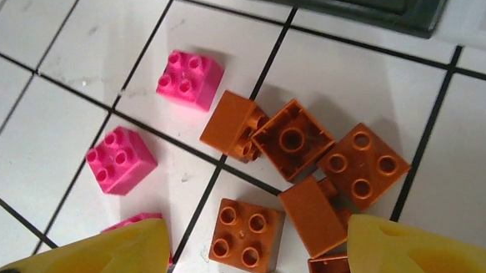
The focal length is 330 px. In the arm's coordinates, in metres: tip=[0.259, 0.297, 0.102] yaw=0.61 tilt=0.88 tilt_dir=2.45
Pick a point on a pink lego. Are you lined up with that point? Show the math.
Pink lego: at (120, 161)
Spot straight below the gripper: (298, 236)
Gap right in the image ≈ -0.109 m
Gap up in the image ≈ 0.046 m
Image right, in the arm's axes = (cos(yaw), sin(yaw)) = (cos(0.61), sin(0.61)) = (0.820, 0.573)
Image up, in the arm's axes = (-sin(yaw), cos(yaw)) = (-0.573, 0.820)
Move = gap right * image right + gap up * image up = -0.109 * (0.820, 0.573) + 0.046 * (-0.573, 0.820) = (-0.116, -0.025) m
New position = tip + move = (0.259, 0.297) + (-0.116, -0.025) = (0.143, 0.272) m
Length of the move = sqrt((-0.116)^2 + (-0.025)^2) = 0.119 m
Lined up (within 0.02 m)? 0.119 >= 0.02, so no
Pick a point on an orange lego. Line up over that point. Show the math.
Orange lego: at (248, 230)
Spot straight below the gripper: (298, 236)
Gap right in the image ≈ -0.028 m
Gap up in the image ≈ 0.004 m
Image right, in the arm's axes = (cos(yaw), sin(yaw)) = (cos(0.61), sin(0.61)) = (0.820, 0.573)
Image up, in the arm's axes = (-sin(yaw), cos(yaw)) = (-0.573, 0.820)
Move = gap right * image right + gap up * image up = -0.028 * (0.820, 0.573) + 0.004 * (-0.573, 0.820) = (-0.025, -0.013) m
New position = tip + move = (0.259, 0.297) + (-0.025, -0.013) = (0.234, 0.284) m
Length of the move = sqrt((-0.025)^2 + (-0.013)^2) = 0.028 m
Lined up already (within 0.02 m)? 0.028 >= 0.02, so no
